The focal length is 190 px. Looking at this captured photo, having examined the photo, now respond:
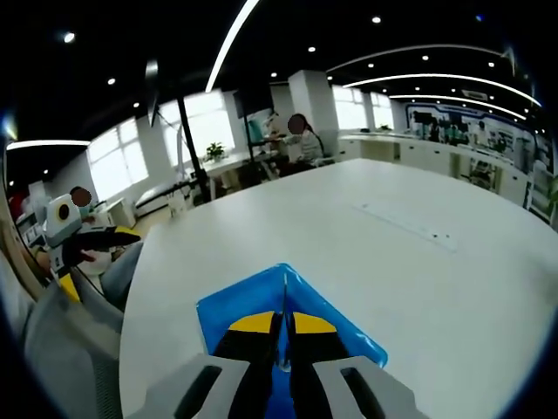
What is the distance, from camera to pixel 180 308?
0.238 metres

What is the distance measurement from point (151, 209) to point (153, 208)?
81 mm

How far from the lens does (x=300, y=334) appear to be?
7.5cm

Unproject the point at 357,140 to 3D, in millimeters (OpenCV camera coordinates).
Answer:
(1237, -1339, 2567)

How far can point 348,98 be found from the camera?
431.0 cm

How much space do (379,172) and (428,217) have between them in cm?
42.8

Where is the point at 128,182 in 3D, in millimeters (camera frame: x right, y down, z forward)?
(-3481, -940, 3050)

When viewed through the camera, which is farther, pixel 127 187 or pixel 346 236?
pixel 127 187

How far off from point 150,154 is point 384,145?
481.4cm

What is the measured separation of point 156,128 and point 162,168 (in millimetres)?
952

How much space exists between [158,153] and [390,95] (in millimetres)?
7563

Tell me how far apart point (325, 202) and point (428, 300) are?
37.0 cm

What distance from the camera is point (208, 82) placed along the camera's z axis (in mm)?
2604

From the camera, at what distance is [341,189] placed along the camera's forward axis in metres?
0.566

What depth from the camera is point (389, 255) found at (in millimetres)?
265

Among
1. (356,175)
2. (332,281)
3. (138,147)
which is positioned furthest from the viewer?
(138,147)

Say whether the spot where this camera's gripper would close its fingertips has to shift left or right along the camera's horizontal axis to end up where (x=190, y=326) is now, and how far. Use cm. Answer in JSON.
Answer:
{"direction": "left", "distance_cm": 13.2}

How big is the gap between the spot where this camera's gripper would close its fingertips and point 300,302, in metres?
0.086

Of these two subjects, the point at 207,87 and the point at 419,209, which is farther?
the point at 207,87

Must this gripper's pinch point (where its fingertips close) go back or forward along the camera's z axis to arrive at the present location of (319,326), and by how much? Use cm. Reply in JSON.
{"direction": "back", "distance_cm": 4.4}

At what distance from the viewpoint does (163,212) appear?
3.414 metres

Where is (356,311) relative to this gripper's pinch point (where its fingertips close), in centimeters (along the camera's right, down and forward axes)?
(8.8, 4.5, 6.9)

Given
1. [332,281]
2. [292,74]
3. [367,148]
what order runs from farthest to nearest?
1. [292,74]
2. [367,148]
3. [332,281]

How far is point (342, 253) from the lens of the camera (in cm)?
29.8

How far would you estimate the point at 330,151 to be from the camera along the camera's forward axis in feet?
7.014

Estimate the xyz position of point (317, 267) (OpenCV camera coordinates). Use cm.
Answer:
(5.8, 6.8, 28.0)

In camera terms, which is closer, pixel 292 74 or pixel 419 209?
pixel 419 209
